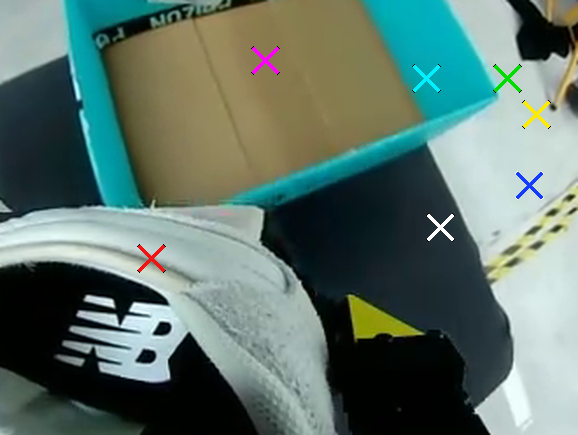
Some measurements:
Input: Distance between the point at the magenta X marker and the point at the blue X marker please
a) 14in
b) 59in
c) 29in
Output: b)
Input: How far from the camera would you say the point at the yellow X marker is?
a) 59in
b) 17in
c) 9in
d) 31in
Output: a)
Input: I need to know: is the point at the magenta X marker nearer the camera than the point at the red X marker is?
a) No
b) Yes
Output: a)
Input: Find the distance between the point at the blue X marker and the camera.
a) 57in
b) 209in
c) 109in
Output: a)
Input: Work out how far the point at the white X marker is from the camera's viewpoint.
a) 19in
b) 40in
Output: a)
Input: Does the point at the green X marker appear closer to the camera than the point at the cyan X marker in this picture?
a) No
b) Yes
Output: a)
